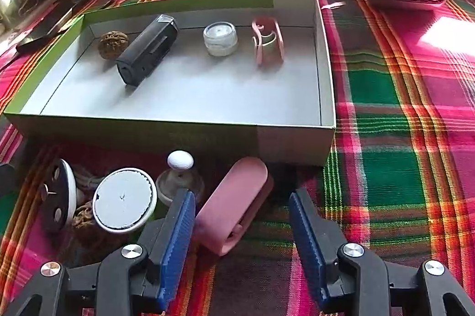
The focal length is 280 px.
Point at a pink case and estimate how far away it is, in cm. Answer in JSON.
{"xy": [232, 206], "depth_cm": 12.0}
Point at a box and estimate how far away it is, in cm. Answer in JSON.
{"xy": [199, 103], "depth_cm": 19.4}
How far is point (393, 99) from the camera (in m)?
0.180
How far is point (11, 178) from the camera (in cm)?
13.0
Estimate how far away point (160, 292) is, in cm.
6.6
